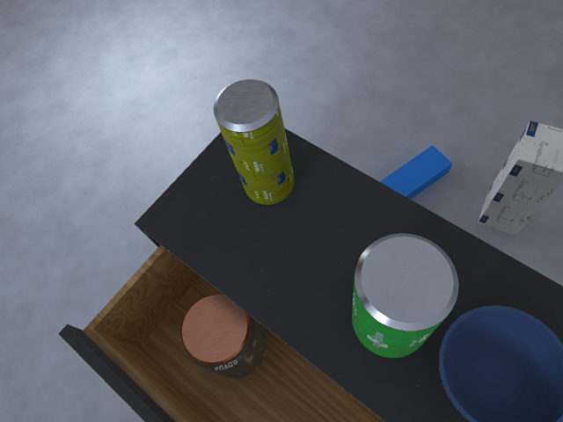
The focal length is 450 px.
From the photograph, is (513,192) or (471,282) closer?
(471,282)

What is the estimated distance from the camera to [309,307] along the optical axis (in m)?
0.413

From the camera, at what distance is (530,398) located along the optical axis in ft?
1.151

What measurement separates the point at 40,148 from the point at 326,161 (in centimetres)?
76.0

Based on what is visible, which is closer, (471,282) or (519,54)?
(471,282)

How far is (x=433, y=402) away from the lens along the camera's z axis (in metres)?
0.366

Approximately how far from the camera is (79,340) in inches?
17.27

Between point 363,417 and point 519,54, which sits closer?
point 363,417

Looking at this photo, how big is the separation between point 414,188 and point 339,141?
0.596ft

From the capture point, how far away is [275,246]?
1.455 ft

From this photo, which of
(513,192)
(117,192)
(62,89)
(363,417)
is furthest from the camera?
(62,89)

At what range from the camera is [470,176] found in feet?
2.684

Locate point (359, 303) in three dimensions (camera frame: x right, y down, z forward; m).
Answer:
(0.052, 0.062, 0.300)

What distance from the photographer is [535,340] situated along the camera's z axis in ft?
1.170

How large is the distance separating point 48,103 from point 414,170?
2.700 ft

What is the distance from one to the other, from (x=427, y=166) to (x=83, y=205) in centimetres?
66.5

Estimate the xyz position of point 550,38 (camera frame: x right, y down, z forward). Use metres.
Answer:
(0.558, -0.359, 0.933)

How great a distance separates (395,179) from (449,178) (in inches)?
4.24

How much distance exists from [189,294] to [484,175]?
0.563 meters

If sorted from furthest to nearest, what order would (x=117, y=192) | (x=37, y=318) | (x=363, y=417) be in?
(x=117, y=192)
(x=37, y=318)
(x=363, y=417)

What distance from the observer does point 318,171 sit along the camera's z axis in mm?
475

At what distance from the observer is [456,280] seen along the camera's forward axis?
0.945 ft

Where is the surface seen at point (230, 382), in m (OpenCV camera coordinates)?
(-0.062, 0.208, 0.545)
